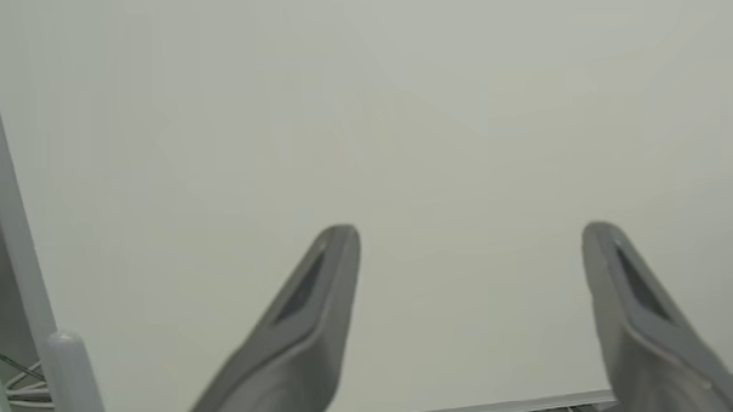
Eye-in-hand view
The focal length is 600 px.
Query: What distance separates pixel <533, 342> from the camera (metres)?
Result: 0.740 metres.
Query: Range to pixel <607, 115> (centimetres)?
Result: Approximately 63.1 centimetres.
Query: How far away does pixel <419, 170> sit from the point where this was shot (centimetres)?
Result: Its depth is about 66.2 centimetres.
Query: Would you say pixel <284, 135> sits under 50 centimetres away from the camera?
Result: no
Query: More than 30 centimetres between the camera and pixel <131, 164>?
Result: yes
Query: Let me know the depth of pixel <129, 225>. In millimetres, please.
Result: Around 696 millimetres.
